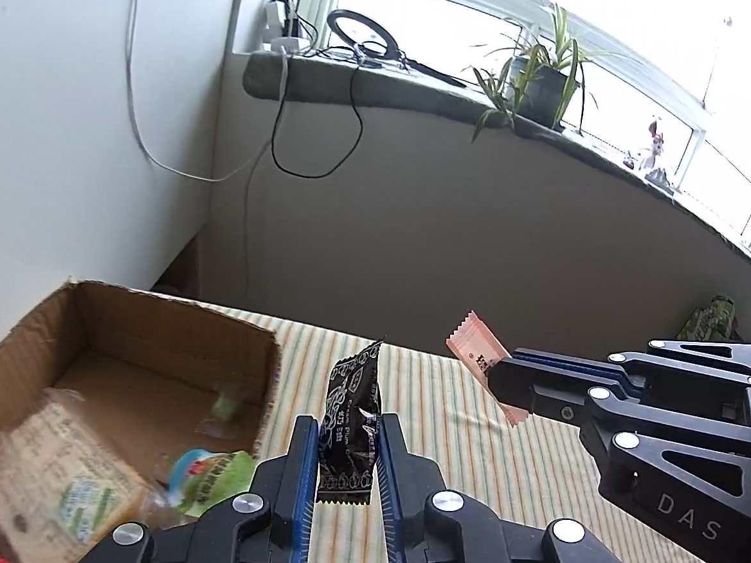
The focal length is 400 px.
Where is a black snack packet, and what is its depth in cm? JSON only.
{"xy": [345, 432], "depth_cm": 10.9}
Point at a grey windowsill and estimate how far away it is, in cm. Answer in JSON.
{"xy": [316, 79], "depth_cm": 53.2}
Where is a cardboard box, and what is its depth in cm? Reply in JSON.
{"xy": [148, 360], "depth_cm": 25.7}
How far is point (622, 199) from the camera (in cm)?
58.2
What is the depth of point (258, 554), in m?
0.07
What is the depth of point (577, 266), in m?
0.67
